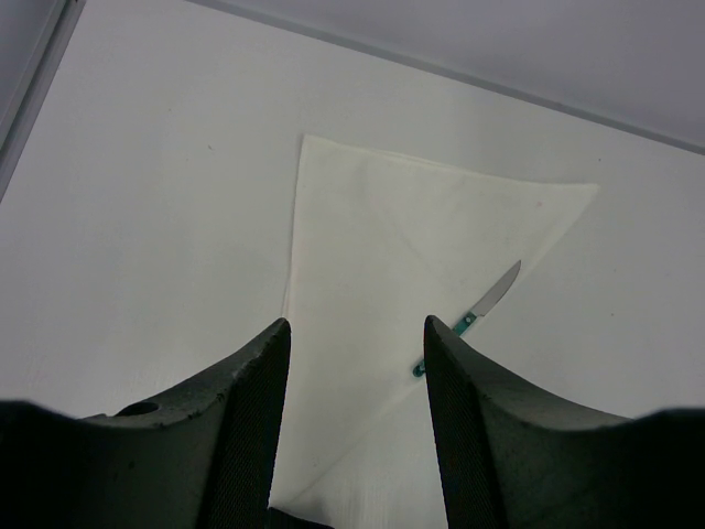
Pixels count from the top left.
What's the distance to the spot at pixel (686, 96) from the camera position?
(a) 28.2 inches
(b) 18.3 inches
(a) 28.2 inches
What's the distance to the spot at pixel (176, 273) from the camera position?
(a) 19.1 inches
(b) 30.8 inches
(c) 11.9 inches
(a) 19.1 inches
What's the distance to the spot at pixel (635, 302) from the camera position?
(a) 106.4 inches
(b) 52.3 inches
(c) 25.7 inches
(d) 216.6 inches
(c) 25.7 inches
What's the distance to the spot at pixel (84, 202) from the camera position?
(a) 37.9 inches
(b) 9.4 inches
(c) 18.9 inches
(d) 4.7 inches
(c) 18.9 inches
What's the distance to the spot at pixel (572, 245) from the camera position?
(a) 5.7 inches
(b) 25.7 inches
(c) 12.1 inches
(b) 25.7 inches
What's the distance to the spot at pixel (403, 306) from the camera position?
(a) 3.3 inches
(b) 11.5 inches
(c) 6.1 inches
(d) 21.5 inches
(d) 21.5 inches
